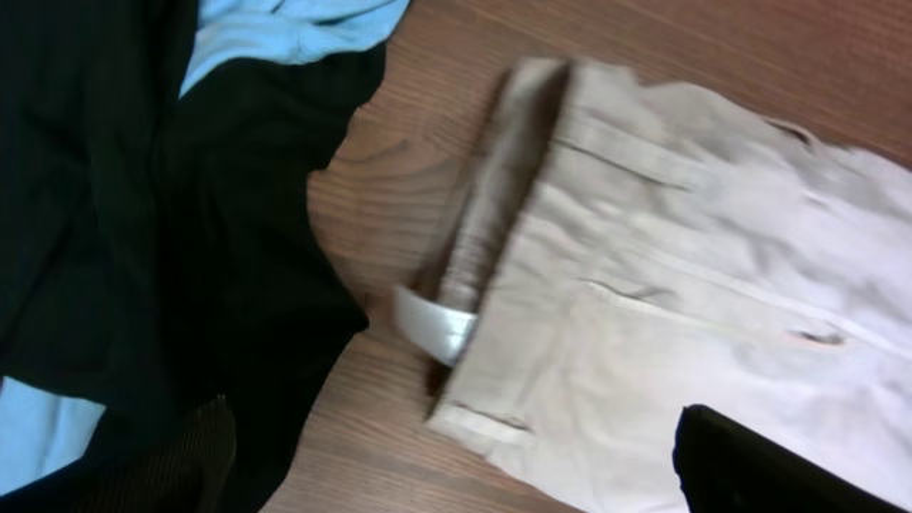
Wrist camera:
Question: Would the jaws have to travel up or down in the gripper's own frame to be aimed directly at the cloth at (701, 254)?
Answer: Down.

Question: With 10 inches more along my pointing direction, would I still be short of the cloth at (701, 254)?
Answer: No.

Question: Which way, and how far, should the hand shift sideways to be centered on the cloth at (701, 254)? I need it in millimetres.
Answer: Right by 154 millimetres.

